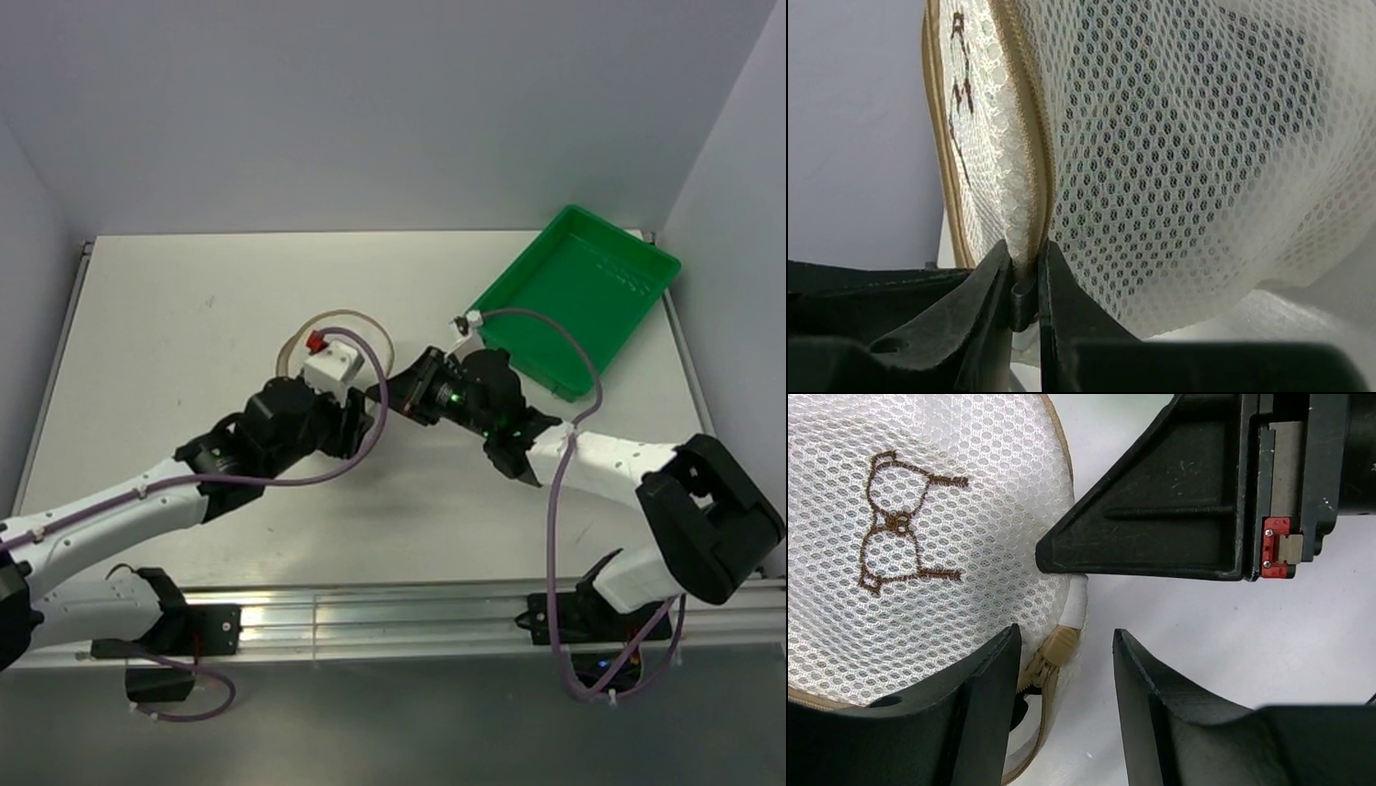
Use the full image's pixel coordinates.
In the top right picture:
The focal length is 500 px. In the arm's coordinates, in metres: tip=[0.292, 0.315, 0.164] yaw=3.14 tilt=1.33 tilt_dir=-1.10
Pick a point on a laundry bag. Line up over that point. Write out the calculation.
Laundry bag: pixel (1202, 115)
Going straight down, the gripper lands at: (1290, 257)
Error right in the picture ≈ 0.027 m (as if seen from straight overhead; perspective puts the point's pixel left of the landing spot)
Error up in the picture ≈ 0.041 m
Picture right, in the arm's axes = (cos(yaw), sin(yaw)) = (cos(3.14), sin(3.14)) = (-1.000, 0.002)
Picture up, in the arm's axes = (-sin(yaw), cos(yaw)) = (-0.002, -1.000)
Move = error right × picture right + error up × picture up = 0.027 × (-1.000, 0.002) + 0.041 × (-0.002, -1.000) = (-0.027, -0.041) m
New position = tip + move = (0.292, 0.315) + (-0.027, -0.041) = (0.265, 0.274) m
Length of the move = √((-0.027)² + (-0.041)²) = 0.049 m
Lined up to begin with (within 0.02 m)? 0.049 ≥ 0.02, so no
